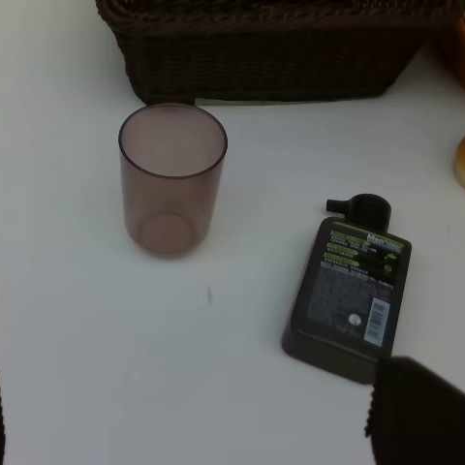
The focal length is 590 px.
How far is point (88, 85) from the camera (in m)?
0.539
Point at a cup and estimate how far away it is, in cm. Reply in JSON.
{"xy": [172, 144], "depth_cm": 41.4}
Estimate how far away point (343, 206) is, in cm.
45.8
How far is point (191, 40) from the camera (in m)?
0.457
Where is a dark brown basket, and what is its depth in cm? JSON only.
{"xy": [285, 50], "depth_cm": 47.6}
